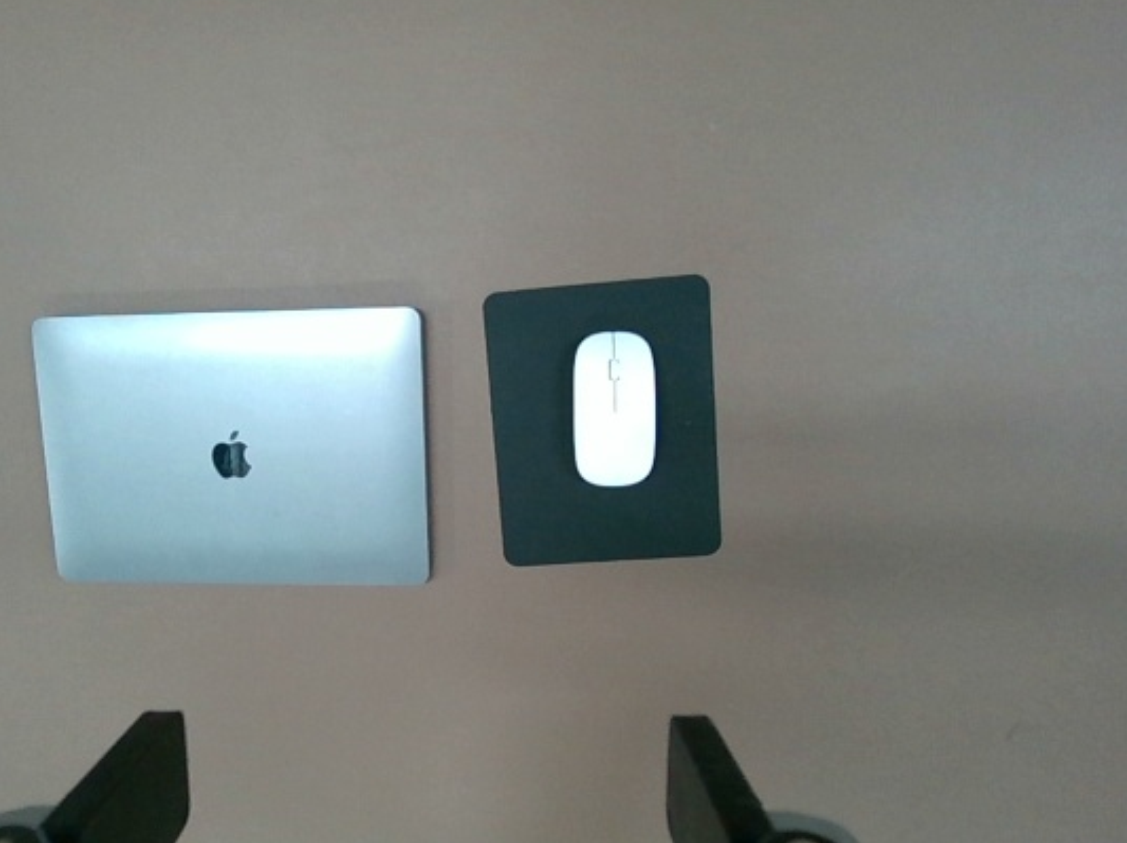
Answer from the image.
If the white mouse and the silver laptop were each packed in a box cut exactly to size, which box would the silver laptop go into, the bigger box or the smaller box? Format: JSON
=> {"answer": "the bigger box"}
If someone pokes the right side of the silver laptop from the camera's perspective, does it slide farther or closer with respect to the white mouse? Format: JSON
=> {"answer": "farther"}
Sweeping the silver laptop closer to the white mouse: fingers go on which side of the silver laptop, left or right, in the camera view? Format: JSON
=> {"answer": "left"}
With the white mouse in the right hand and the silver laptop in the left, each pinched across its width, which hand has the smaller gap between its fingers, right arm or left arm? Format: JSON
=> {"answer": "right arm"}
